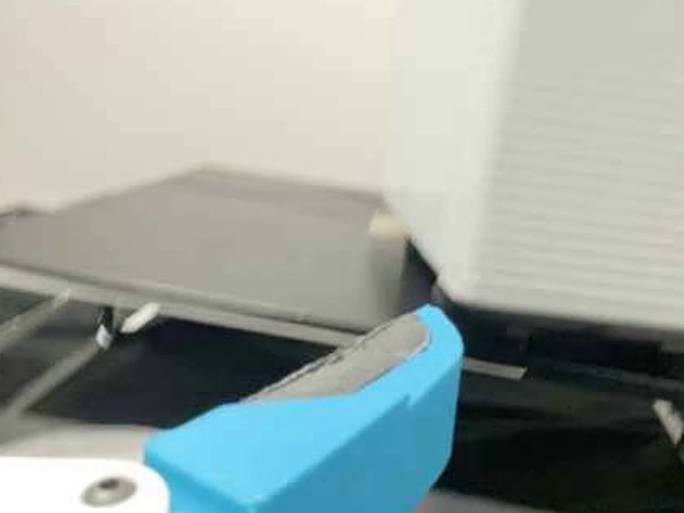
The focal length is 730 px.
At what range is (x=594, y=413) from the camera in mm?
752

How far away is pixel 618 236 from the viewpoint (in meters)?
0.355

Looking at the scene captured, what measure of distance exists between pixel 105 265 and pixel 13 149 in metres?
0.815

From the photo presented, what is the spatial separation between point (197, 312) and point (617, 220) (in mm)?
254

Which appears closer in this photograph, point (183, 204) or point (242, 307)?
point (242, 307)

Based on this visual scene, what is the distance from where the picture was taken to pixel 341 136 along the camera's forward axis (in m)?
1.117

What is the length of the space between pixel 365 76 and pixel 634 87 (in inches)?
30.95

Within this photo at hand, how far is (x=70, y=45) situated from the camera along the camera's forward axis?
3.792 feet

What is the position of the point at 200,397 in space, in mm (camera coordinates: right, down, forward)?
(-140, 139, 723)

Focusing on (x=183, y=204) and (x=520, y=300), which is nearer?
(x=520, y=300)

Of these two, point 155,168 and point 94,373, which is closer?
point 94,373

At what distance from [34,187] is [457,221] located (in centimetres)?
103.4

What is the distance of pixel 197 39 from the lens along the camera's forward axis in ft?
3.670

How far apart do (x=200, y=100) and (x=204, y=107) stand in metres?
0.011

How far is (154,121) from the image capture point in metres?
1.159

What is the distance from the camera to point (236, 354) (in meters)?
0.823

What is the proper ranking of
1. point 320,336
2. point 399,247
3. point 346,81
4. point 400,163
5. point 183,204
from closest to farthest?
point 320,336 → point 400,163 → point 399,247 → point 183,204 → point 346,81

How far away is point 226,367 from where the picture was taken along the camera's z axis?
0.790 meters

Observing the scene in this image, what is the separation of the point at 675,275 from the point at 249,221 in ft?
1.462

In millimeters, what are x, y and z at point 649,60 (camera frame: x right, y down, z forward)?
(142, -91, 336)

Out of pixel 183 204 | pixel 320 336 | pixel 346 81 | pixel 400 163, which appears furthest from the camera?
pixel 346 81

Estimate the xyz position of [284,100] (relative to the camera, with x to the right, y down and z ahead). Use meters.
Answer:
(-0.089, -0.241, 1.118)

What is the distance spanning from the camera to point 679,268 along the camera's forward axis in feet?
1.172
